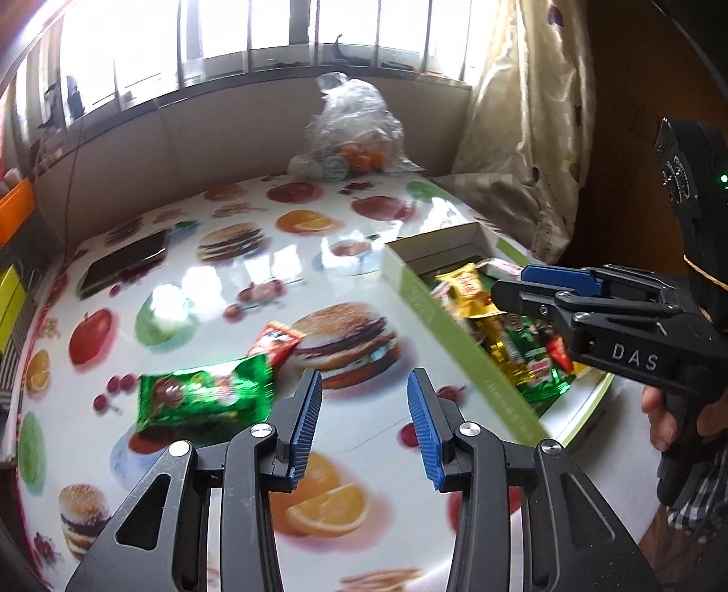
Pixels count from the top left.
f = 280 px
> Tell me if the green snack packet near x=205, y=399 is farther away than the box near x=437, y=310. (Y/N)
N
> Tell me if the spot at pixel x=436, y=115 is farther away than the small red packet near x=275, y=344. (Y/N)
Y
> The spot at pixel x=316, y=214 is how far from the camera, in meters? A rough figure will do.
Roughly 0.38 meters from the viewpoint.
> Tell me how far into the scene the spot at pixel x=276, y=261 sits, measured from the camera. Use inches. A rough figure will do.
The spot at pixel x=276, y=261 sits about 12 inches away.
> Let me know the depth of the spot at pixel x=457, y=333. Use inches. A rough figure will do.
It's 8 inches away.
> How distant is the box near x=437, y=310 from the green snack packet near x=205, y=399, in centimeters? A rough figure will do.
The distance is about 19 centimeters.
